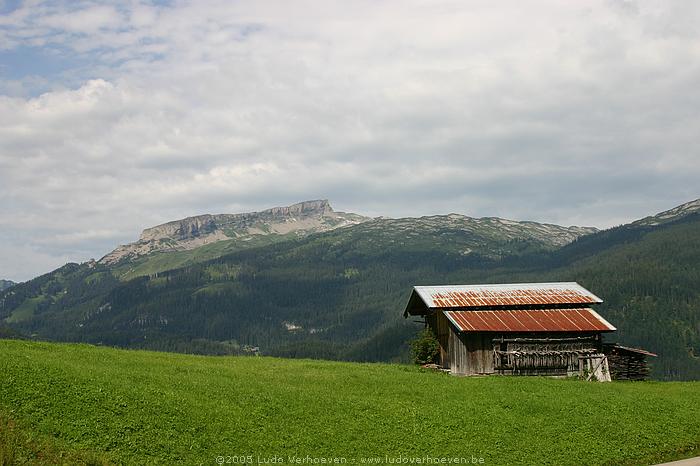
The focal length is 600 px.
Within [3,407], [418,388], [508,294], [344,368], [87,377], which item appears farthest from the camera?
[508,294]

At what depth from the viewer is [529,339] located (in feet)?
173

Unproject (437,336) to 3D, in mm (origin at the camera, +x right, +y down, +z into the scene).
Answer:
(8733, 10330, 60000)

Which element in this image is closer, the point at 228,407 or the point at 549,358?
the point at 228,407

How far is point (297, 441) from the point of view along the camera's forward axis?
85.9 ft

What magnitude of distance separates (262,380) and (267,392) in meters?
4.50

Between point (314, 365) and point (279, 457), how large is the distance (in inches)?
947

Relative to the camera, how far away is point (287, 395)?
31547mm

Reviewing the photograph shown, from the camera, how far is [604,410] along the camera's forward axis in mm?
34562

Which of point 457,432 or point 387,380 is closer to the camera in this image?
point 457,432

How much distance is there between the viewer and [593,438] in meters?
30.6

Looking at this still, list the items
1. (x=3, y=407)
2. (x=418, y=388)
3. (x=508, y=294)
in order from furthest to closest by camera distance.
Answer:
(x=508, y=294) → (x=418, y=388) → (x=3, y=407)

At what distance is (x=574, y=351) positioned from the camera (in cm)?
5328

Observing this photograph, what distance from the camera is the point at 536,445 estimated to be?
28.9 meters

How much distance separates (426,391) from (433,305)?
20.2m

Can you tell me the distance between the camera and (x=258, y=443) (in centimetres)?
2539

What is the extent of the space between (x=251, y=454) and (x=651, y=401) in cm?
2644

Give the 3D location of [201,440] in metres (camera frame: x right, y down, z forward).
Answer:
(-6.06, 8.47, 24.55)

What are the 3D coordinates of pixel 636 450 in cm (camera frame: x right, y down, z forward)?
(1425, 1082, 2991)

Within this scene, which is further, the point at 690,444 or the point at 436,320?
the point at 436,320

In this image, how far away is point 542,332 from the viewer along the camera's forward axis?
53125 mm

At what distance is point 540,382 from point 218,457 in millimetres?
26724

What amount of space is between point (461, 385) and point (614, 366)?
22.2 meters
